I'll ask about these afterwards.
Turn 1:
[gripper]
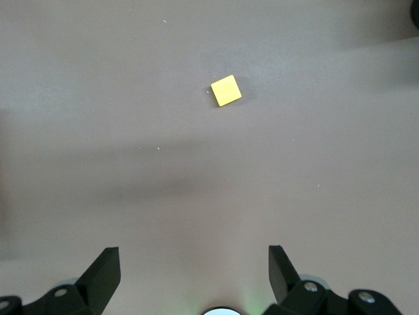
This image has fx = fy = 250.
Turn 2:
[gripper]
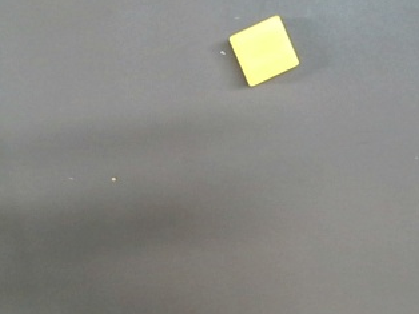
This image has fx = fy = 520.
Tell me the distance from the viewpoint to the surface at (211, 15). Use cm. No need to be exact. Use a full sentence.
The z-distance from the camera to the surface at (211, 15) is 51 cm.
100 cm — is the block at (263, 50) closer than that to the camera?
yes
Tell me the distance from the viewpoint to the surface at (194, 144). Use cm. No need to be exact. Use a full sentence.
The estimated depth of the surface at (194, 144) from the camera is 53 cm.
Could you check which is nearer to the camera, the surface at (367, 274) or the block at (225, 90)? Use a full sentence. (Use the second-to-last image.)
Checking the surface at (367, 274) against the block at (225, 90), the one with less depth is the block at (225, 90).
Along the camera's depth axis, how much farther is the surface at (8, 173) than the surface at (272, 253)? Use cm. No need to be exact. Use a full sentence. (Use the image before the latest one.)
Taking the surface at (272, 253) as the reference, the surface at (8, 173) is farther away by 47 cm.
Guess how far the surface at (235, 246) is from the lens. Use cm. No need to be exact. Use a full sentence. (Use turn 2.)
The estimated depth of the surface at (235, 246) from the camera is 55 cm.
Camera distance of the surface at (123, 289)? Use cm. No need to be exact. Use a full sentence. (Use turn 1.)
The range from the camera to the surface at (123, 289) is 68 cm.
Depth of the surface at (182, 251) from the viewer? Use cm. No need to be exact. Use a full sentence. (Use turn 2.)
Along the camera's viewing axis, the surface at (182, 251) is 56 cm out.
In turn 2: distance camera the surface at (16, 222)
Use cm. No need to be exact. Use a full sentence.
The surface at (16, 222) sits 56 cm from the camera.
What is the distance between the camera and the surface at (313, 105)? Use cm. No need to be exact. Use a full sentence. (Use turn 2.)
The z-distance from the camera to the surface at (313, 105) is 52 cm.
